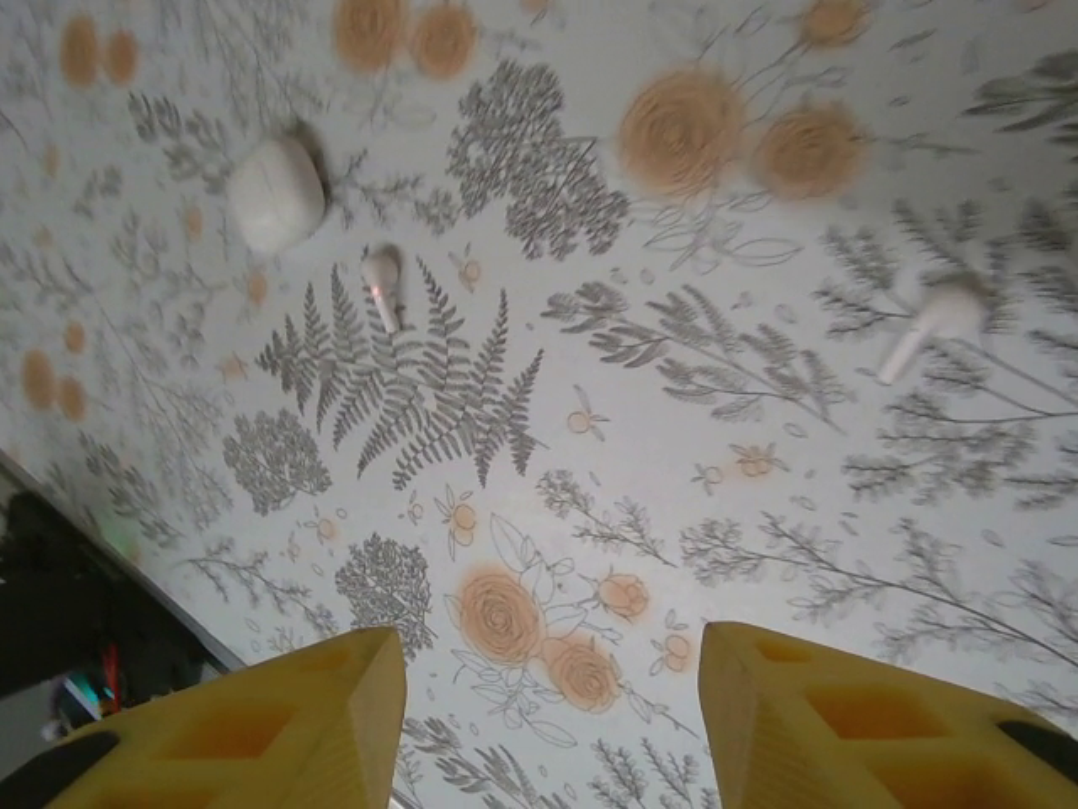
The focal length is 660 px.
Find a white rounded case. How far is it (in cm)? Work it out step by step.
Location: (277, 191)
Opposite edges: (253, 153), (298, 241)
Span in the image = √((298 − 253)² + (241 − 153)²) = 99 px
True span ≈ 4.1 cm
Depth = focal length × true span ÷ span in the image = 660 × 4.1 ÷ 99 = 27.3 cm
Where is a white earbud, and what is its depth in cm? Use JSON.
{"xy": [383, 287], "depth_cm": 27.0}
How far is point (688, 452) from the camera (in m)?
0.226
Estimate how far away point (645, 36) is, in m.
0.219
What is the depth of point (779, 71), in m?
0.201
